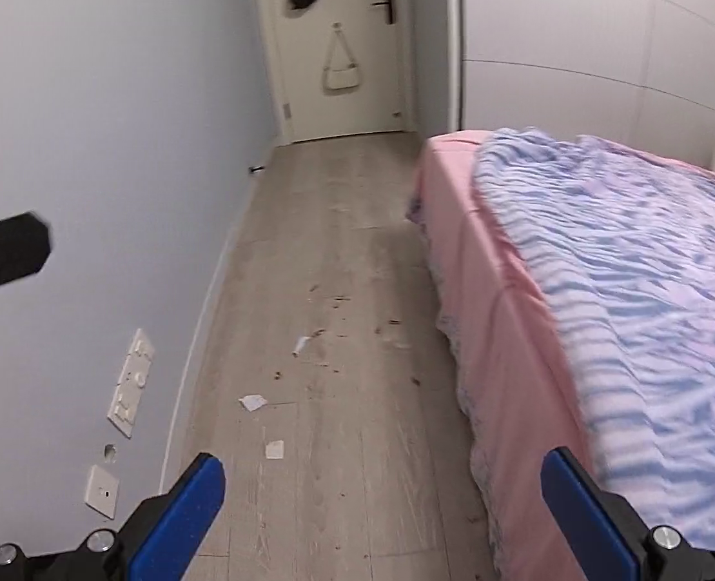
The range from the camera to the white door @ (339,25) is 201.1 cm.
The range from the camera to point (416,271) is 136.2 cm.
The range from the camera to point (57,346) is 54.0 cm.
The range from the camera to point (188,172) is 118.4 cm.
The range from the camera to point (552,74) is 139.9 cm.
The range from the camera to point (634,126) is 150.5 cm.
